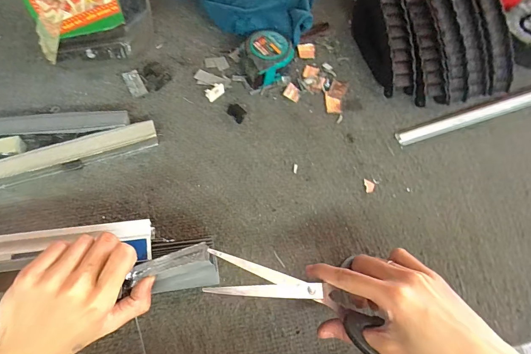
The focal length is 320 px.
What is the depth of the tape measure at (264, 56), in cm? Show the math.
Edge pixels: (261, 30), (261, 88)
Actual span ≈ 7.5 cm
Span in the image = 88 - 30 = 58 px
Depth = focal length × actual span / span in the image = 320 × 7.5 / 58 = 41.4 cm
